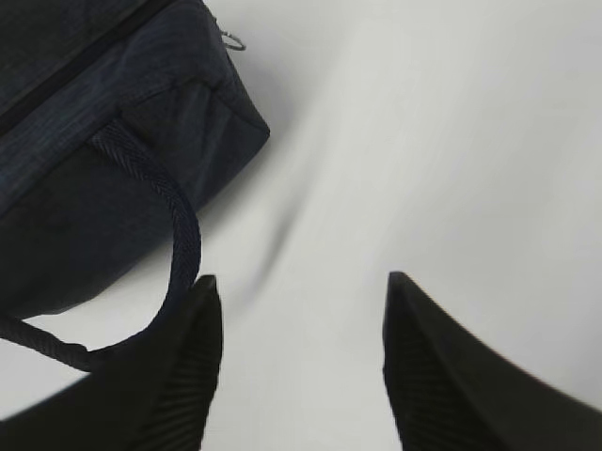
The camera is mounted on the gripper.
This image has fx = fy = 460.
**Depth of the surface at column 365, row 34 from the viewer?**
approx. 38.3cm

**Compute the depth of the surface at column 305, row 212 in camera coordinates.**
approx. 38.3cm

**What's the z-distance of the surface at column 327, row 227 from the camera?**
approx. 38.2cm

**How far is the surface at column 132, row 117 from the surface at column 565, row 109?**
approx. 33.4cm

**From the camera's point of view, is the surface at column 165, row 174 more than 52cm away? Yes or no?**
no

